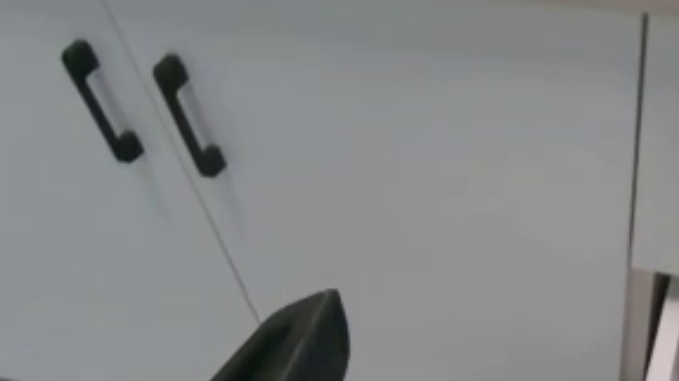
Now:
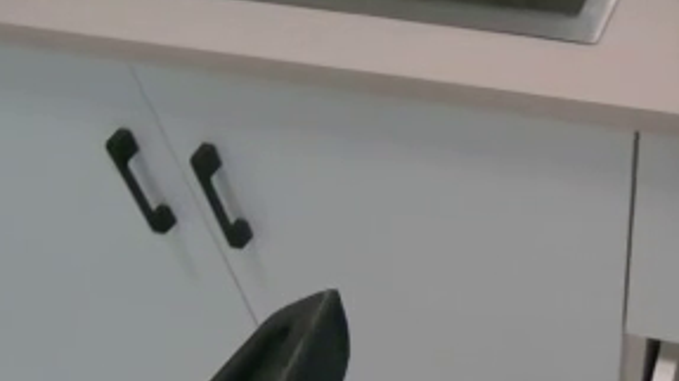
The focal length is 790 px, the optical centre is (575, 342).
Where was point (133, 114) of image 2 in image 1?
[89, 21]
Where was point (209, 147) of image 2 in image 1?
[174, 59]
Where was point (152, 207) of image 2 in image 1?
[116, 133]
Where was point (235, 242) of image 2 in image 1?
[207, 171]
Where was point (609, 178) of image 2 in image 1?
[613, 76]
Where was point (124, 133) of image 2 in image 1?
[81, 45]
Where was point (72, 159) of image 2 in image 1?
[27, 77]
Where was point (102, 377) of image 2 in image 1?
[75, 337]
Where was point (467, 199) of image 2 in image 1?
[456, 109]
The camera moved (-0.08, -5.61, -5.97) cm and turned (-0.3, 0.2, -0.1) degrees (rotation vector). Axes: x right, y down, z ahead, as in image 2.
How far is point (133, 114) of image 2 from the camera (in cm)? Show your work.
Match in image 1: (89, 21)
Lens distortion: small
Corrected for the turn = (89, 21) rotated by (0.3, -0.2, 0.1) degrees = (85, 15)
Shift in y = 15 - 114 = -99 px
Pixels from centre = 15 - 342 = -327 px
Depth = (focal length * move down - pixels from centre * move ahead) / shift = (790 * (-5.61) - (-327) * (-5.97)) / (-99) = (-4431.9 - 1952.19) / (-99) = -6384.09 / (-99) = 64.5 cm
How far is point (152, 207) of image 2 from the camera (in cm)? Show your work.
Match in image 1: (116, 133)
Lens distortion: small
Corrected for the turn = (116, 133) rotated by (0.3, -0.2, 0.1) degrees = (112, 127)
Shift in y = 127 - 207 = -80 px
Pixels from centre = 127 - 342 = -215 px
Depth = (focal length * move down - pixels from centre * move ahead) / shift = (790 * (-5.61) - (-215) * (-5.97)) / (-80) = (-4431.9 - 1283.55) / (-80) = -5715.45 / (-80) = 71.4 cm
